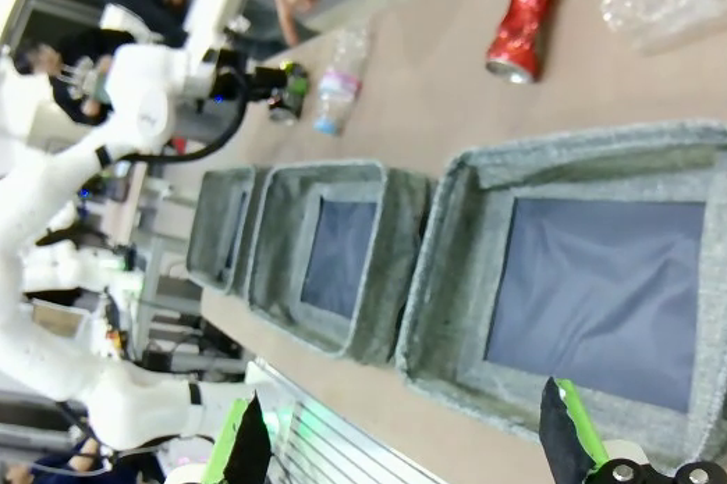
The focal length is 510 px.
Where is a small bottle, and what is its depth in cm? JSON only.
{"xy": [341, 81], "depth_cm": 72.8}
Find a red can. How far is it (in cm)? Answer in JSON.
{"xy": [511, 57], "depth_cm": 46.0}
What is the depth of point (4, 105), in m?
4.42
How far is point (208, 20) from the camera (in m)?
1.74
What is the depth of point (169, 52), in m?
0.76
